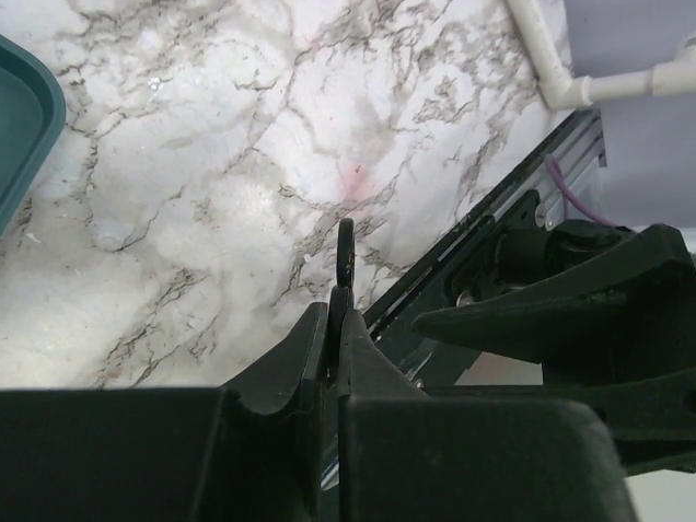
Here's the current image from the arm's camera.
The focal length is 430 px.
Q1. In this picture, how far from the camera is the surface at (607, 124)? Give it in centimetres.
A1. about 62.2cm

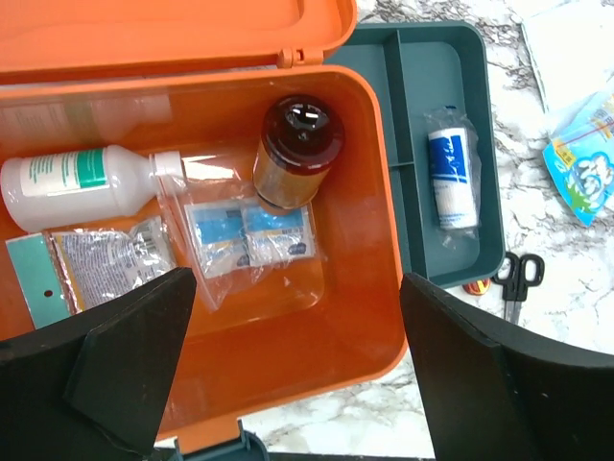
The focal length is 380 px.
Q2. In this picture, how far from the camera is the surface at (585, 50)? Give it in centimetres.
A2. about 36.8cm

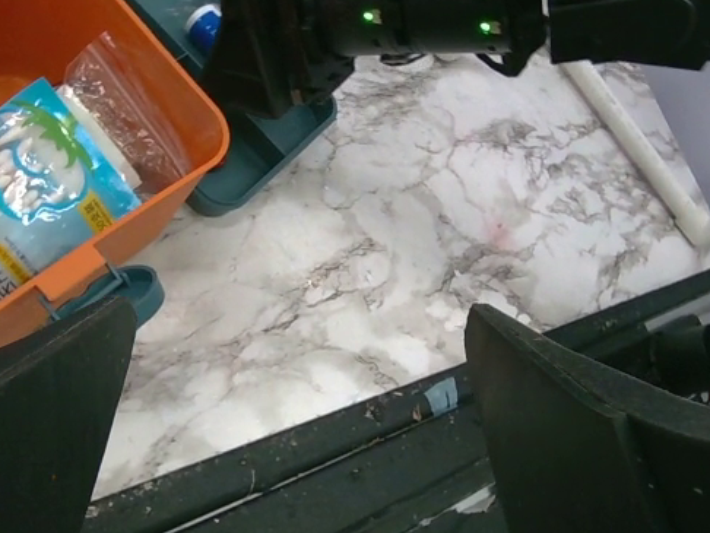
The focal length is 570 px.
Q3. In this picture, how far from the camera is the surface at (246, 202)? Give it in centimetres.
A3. about 38.8cm

